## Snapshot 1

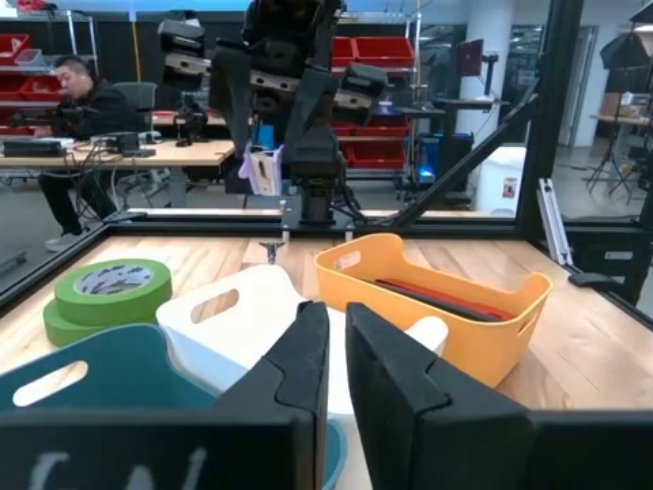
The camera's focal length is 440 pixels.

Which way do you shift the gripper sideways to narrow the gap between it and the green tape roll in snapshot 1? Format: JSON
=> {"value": "left"}
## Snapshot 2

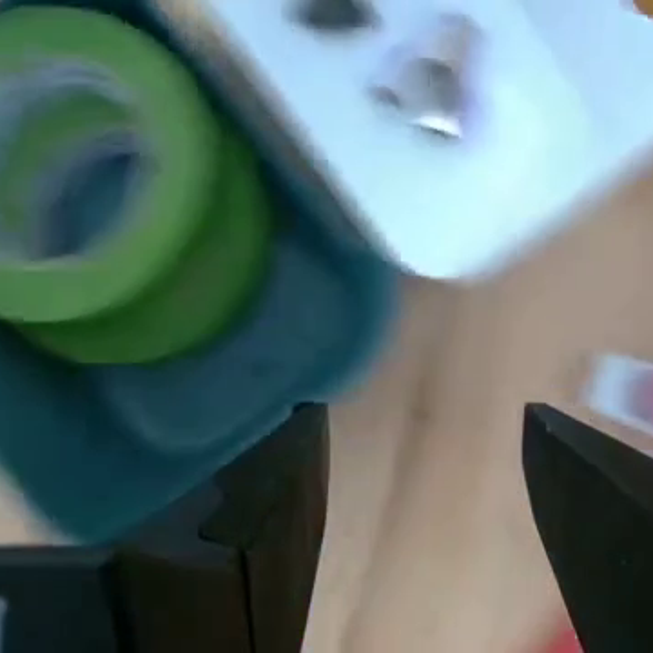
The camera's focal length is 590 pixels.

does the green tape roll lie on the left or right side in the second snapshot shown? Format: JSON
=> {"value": "left"}
